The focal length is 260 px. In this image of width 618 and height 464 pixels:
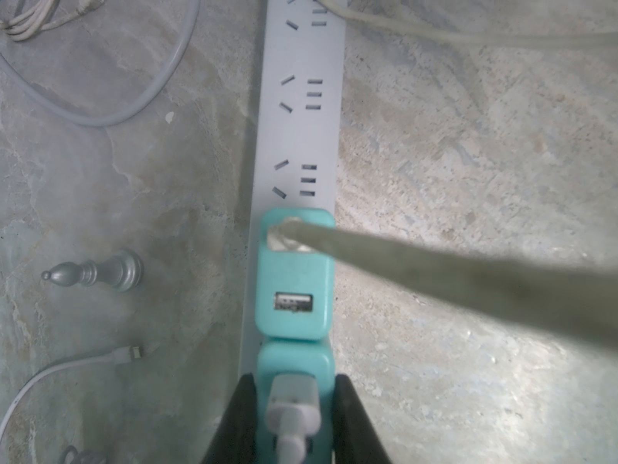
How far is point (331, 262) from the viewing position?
7.7 cm

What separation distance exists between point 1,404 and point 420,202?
326 millimetres

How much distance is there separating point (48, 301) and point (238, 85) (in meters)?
0.196

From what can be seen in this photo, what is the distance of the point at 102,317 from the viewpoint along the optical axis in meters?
0.166

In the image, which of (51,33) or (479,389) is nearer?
(479,389)

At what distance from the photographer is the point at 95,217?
0.170 m

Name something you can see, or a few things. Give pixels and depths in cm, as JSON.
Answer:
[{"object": "power strip", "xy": [298, 120], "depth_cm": 11.4}, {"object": "teal charger", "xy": [292, 358], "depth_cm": 7.4}]

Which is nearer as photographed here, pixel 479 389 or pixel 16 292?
pixel 479 389

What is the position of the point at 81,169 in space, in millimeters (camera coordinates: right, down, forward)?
(-161, -42, 173)

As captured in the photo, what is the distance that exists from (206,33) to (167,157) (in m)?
0.075

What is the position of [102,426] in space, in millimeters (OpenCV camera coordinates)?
(-140, 123, 164)

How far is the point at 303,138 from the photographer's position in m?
0.113

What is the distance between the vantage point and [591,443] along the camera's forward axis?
0.119 metres

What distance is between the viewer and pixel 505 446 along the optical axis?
125mm

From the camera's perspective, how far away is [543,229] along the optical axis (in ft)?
0.412

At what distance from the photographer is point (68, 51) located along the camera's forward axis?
0.178 metres

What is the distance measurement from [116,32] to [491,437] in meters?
0.311

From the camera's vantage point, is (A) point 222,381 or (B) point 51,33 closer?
(A) point 222,381
